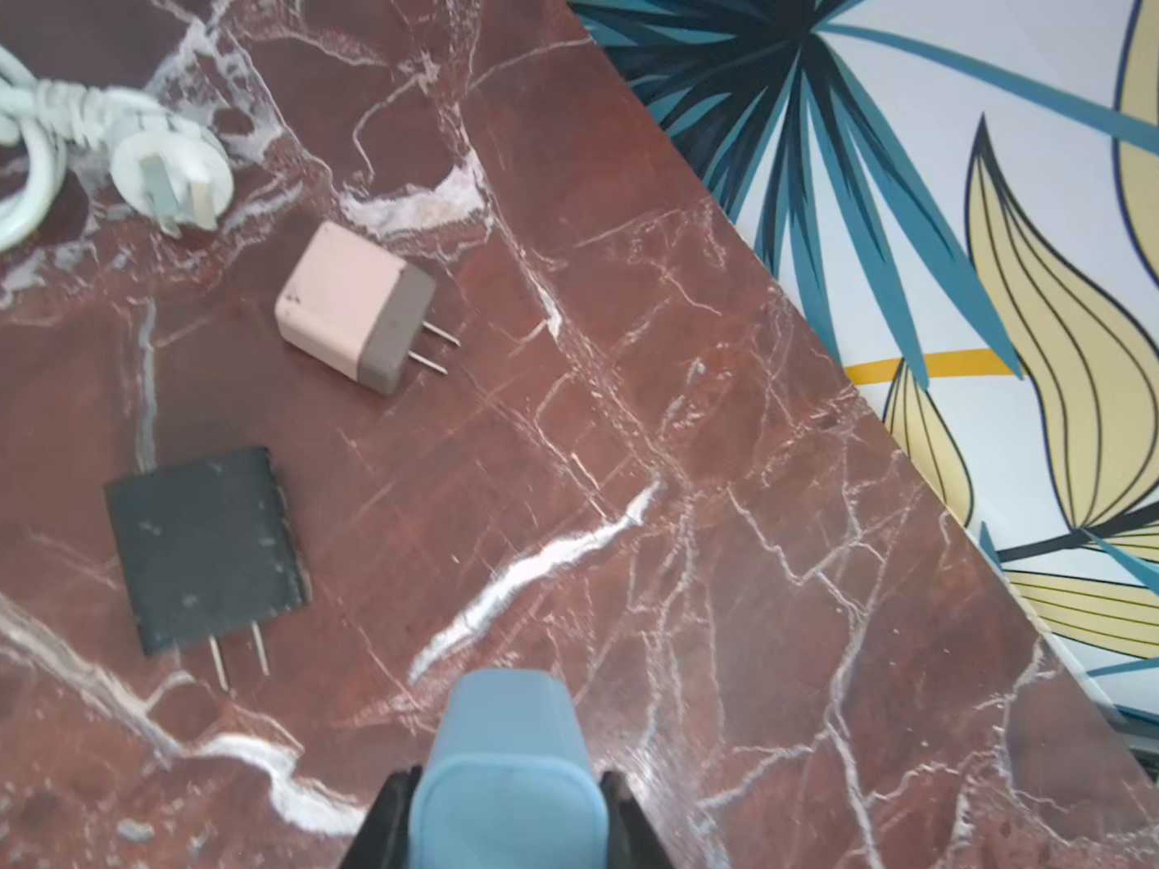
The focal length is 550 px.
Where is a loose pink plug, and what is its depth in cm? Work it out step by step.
Location: (352, 311)
Endpoints: (340, 371), (405, 261)
Apparent span = sqrt((405 - 340)**2 + (371 - 261)**2) = 128 px
Actual span ~ 4.4 cm
Distance from the camera = focal length * actual span / apparent span = 550 * 4.4 / 128 = 18.9 cm
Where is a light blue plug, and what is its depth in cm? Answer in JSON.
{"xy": [505, 816], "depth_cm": 7.9}
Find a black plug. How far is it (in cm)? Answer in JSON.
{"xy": [207, 549], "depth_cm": 16.9}
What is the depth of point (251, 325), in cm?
20.9
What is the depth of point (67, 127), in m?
0.176
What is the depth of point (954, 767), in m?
0.272
